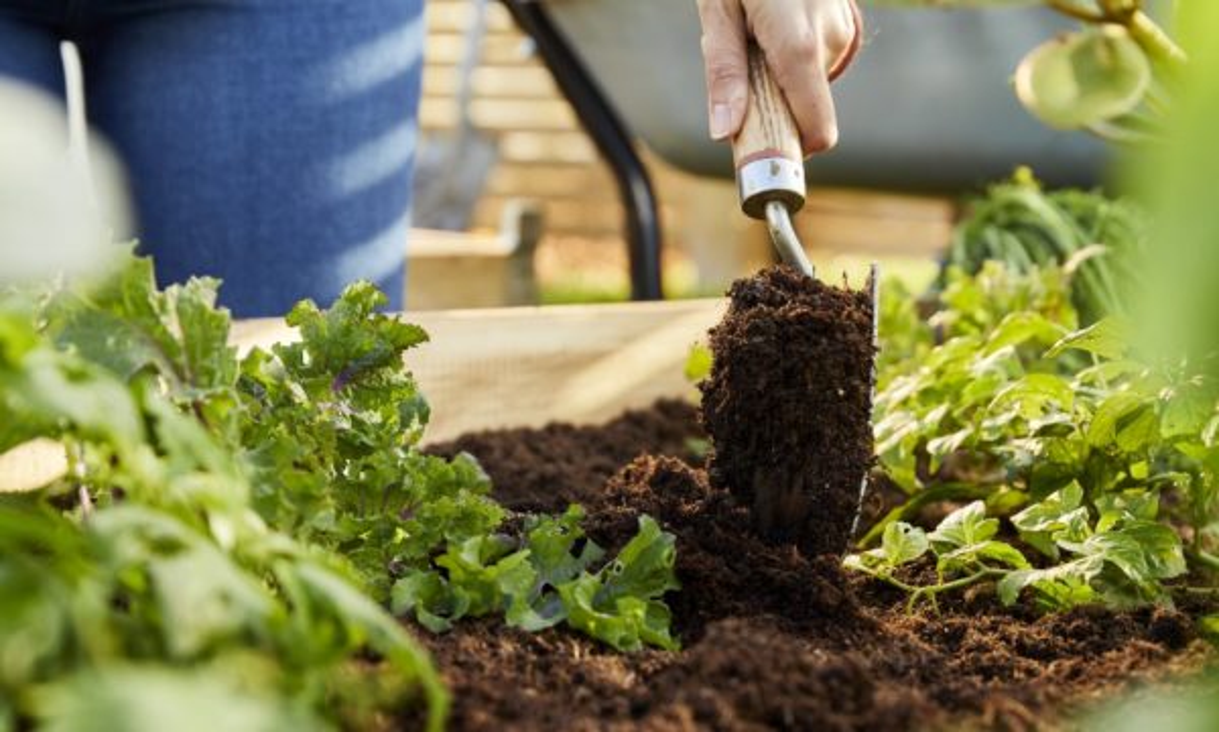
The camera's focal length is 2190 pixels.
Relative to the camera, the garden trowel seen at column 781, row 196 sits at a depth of 119.5 cm.
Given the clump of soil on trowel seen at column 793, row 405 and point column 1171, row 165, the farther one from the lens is the clump of soil on trowel seen at column 793, row 405.
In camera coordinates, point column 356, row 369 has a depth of 112.0 cm.
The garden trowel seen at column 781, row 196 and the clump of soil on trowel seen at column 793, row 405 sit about 12.6 cm from each other.
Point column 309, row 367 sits 111.0 cm from the camera.
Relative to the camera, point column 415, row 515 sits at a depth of 108.7 cm.
